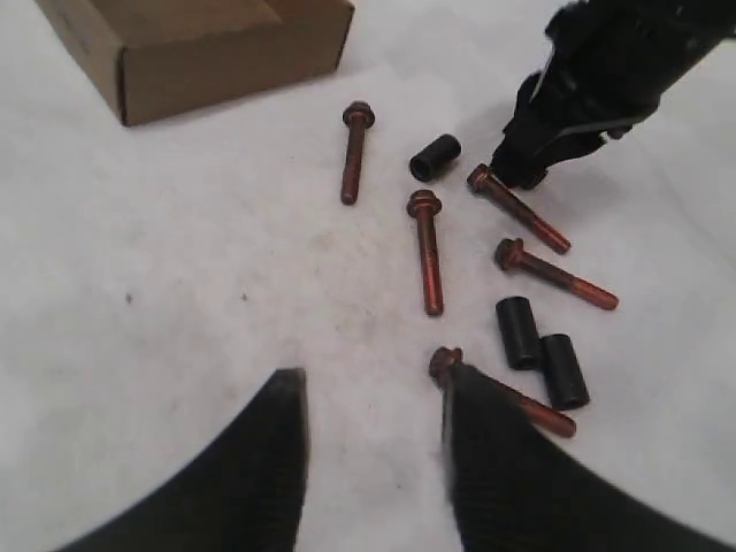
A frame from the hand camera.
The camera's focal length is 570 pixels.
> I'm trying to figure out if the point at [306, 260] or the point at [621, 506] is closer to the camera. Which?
point at [621, 506]
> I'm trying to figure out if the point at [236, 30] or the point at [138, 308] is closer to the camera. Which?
point at [138, 308]
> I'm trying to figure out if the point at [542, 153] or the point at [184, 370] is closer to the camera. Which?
point at [184, 370]
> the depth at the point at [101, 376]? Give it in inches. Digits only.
8.7
